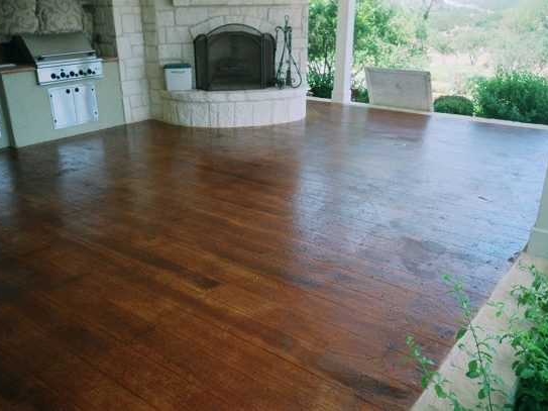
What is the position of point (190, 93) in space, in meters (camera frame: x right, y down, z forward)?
(-1.05, -1.41, 6.14)

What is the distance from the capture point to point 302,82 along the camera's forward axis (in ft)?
22.6

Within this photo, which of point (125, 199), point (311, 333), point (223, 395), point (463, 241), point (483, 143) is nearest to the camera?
point (223, 395)

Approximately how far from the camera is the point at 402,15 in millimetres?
9481

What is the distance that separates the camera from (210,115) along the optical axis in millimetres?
6221

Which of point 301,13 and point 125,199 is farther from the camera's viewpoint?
point 301,13

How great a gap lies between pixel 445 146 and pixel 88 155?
3.81m

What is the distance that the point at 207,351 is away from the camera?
2.12 m

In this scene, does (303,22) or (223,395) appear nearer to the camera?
(223,395)

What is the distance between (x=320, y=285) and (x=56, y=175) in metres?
2.99

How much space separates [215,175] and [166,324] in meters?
2.32

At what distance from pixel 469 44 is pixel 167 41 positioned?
6772 mm

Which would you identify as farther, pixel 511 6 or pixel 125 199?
pixel 511 6

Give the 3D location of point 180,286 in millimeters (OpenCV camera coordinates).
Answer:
(-507, 435, 2630)

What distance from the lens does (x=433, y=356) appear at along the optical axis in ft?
6.89

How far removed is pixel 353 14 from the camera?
7.43 metres

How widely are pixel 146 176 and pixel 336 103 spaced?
13.5ft

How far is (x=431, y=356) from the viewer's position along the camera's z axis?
210cm

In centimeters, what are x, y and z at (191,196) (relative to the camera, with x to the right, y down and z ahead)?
(-67, -7, 394)

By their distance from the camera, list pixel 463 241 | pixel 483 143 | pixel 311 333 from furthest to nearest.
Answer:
1. pixel 483 143
2. pixel 463 241
3. pixel 311 333

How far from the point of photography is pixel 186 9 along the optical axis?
242 inches

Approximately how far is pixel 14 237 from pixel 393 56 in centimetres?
817

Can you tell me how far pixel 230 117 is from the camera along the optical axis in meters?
6.25
